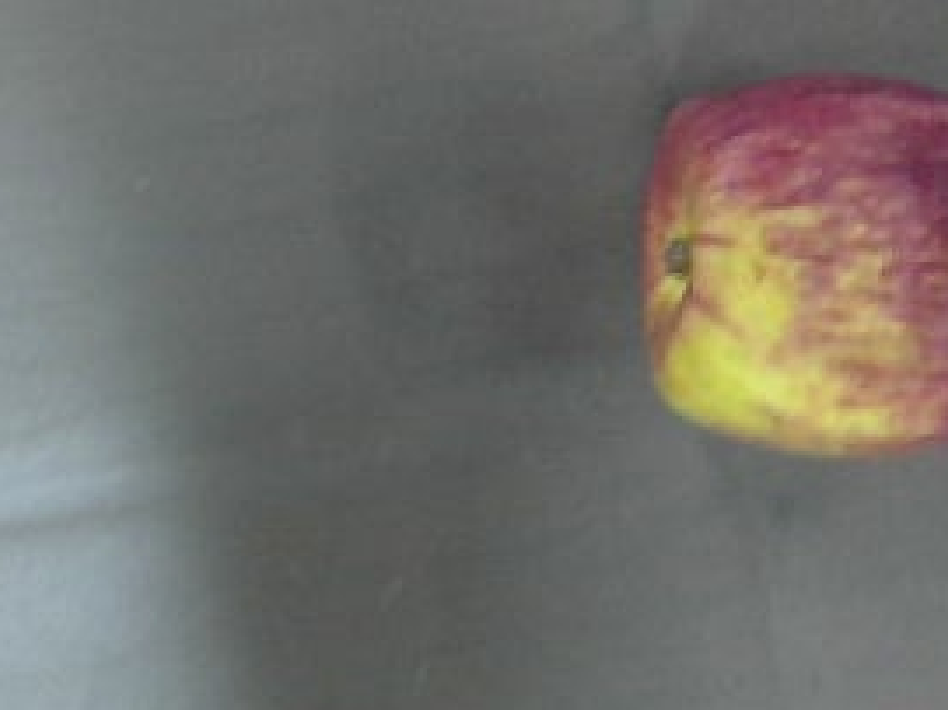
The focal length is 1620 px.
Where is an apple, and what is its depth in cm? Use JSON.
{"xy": [844, 225], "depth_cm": 28.4}
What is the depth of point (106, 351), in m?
0.35
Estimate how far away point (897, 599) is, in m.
0.35
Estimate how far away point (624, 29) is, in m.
0.34
